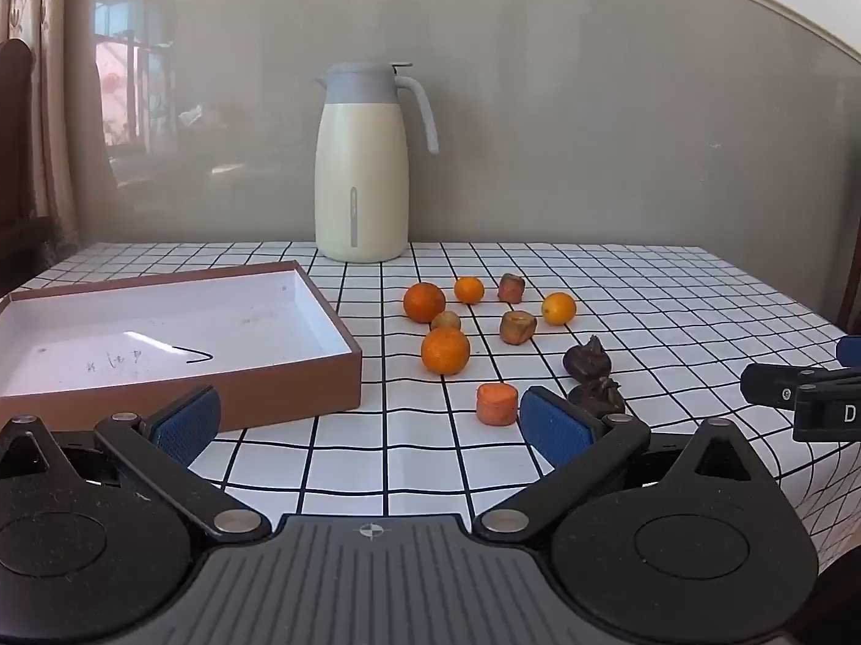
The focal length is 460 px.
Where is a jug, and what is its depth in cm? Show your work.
Location: (360, 162)
Edge pixels: (375, 261), (378, 63)
Apparent size = sqrt((378 - 375)^2 + (261 - 63)^2) = 198 px
True size ≈ 26.7 cm
Distance from the camera = focal length * true size / apparent size = 460 * 26.7 / 198 = 62.0 cm
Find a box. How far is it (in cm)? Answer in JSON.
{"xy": [68, 355], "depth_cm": 35.9}
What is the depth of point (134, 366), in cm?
35.5
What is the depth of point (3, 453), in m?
0.064
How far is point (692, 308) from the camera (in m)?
0.470
